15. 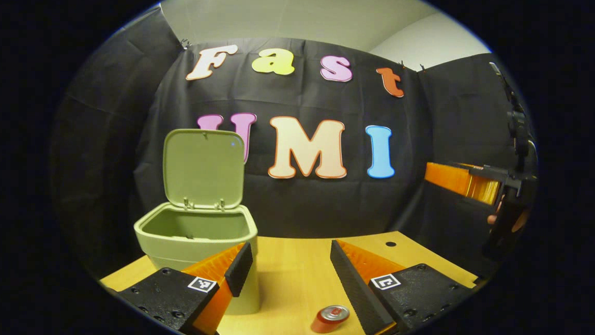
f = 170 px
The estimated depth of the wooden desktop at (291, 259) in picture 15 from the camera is 51.2 cm.
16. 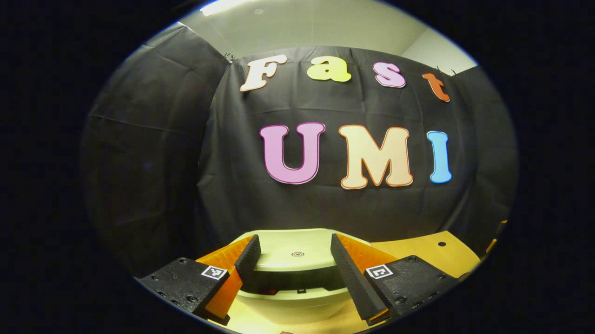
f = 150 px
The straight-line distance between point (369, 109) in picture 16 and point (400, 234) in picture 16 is 72.1 cm.
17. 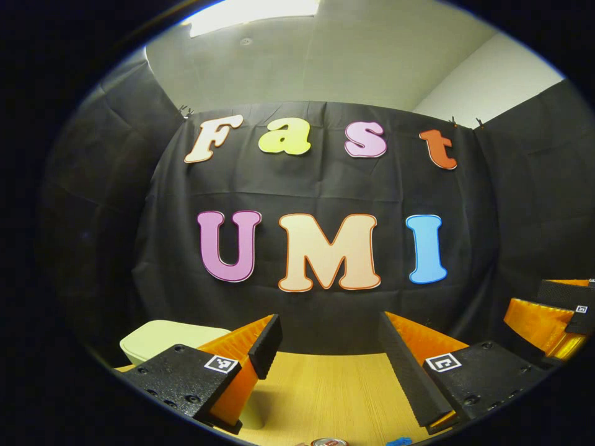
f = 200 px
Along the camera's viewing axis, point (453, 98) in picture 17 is 91.7 cm out.
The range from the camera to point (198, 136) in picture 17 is 83.9 cm.
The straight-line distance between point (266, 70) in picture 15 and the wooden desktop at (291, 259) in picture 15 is 96.5 cm.
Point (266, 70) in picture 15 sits 69.7 cm from the camera.
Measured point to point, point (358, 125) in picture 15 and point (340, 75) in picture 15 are 33.2 cm apart.
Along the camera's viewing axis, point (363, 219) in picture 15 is 74.1 cm out.
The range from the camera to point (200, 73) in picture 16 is 49.7 cm.
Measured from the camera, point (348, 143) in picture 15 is 72.1 cm away.
